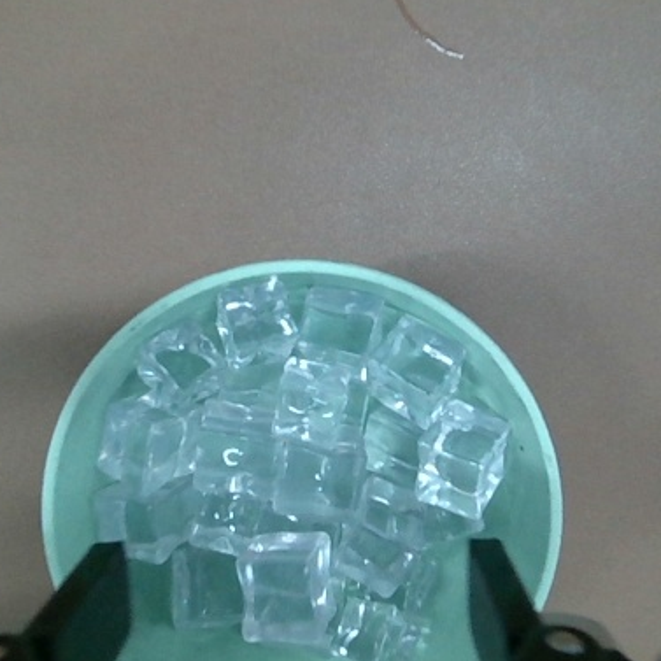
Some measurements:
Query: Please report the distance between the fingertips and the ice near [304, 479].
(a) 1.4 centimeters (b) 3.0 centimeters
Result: b
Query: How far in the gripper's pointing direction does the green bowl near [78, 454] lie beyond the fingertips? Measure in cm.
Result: 1.9 centimeters
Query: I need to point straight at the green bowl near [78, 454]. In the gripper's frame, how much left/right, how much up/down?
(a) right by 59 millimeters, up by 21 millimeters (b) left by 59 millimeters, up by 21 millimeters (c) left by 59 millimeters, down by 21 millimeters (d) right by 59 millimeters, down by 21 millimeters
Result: b
